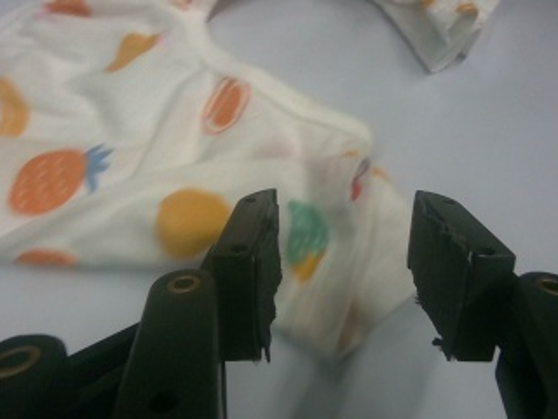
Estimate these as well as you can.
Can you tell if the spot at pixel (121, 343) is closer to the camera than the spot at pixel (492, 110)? Yes.
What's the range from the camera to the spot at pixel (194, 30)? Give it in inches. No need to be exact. 8
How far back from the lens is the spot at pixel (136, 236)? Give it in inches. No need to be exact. 6
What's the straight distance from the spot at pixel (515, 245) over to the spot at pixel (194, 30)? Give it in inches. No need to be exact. 7
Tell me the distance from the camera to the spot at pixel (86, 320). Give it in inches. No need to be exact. 5
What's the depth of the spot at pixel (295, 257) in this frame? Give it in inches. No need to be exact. 6
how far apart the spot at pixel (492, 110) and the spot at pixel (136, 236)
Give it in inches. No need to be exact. 7
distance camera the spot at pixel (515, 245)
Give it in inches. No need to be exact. 6
